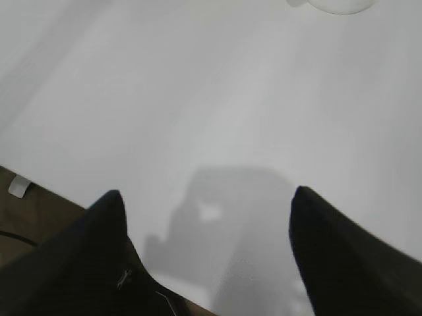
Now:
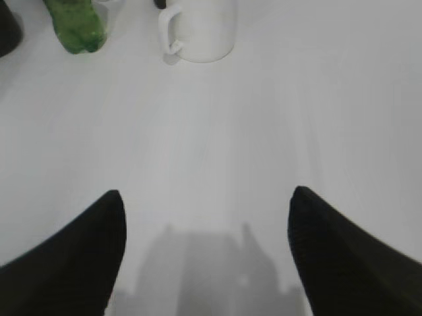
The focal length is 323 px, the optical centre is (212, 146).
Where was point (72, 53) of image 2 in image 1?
out of view
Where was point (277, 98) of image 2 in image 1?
[409, 83]
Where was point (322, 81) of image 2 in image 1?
out of view
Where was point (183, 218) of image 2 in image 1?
[258, 185]
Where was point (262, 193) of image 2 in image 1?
[352, 189]
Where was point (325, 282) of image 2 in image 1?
on the gripper
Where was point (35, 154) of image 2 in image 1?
[133, 68]
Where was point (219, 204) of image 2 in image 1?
[301, 183]
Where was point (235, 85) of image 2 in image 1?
[361, 52]
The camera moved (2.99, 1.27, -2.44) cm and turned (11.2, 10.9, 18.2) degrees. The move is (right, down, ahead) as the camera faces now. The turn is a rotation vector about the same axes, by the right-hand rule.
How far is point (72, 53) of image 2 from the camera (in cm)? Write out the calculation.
Same point in image 1: out of view, so can't triangulate
Depth ≈ 41.2 cm
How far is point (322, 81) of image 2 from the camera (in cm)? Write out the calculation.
Same point in image 1: out of view, so can't triangulate
Depth ≈ 37.1 cm
